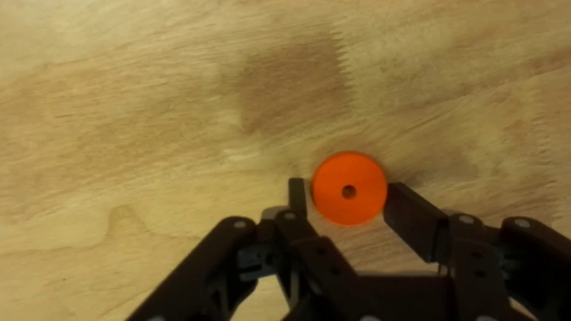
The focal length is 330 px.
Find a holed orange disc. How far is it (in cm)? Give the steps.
Location: (349, 181)
Endpoints: (312, 188), (386, 188)
Apparent span = 386 - 312 = 74 px
Actual span ≈ 3.6 cm
Depth = focal length × actual span / apparent span = 330 × 3.6 / 74 = 16.1 cm
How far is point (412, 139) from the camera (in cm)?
16.1
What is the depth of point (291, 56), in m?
0.159
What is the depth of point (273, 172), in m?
0.169
